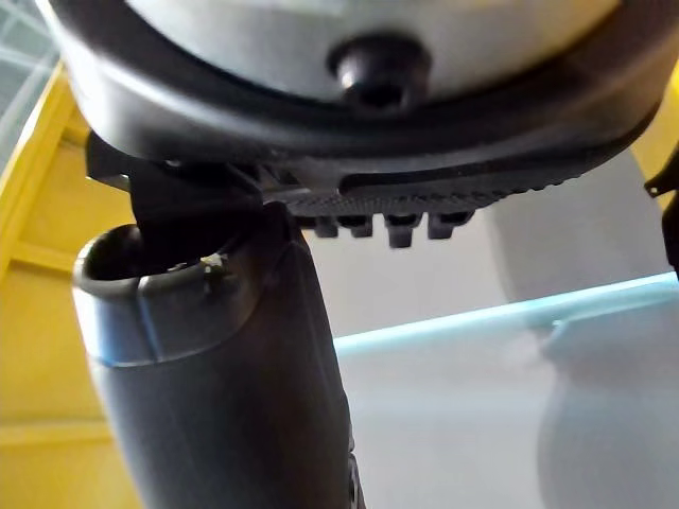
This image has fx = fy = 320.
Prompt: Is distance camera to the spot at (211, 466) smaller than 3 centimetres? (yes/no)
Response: No

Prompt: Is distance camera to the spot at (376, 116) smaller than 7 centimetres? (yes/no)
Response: Yes

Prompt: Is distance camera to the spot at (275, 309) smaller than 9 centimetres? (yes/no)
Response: Yes

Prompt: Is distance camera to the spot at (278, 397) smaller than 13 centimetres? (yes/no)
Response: Yes

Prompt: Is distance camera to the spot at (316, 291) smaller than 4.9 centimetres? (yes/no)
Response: No

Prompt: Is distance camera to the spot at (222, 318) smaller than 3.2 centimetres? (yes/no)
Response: No

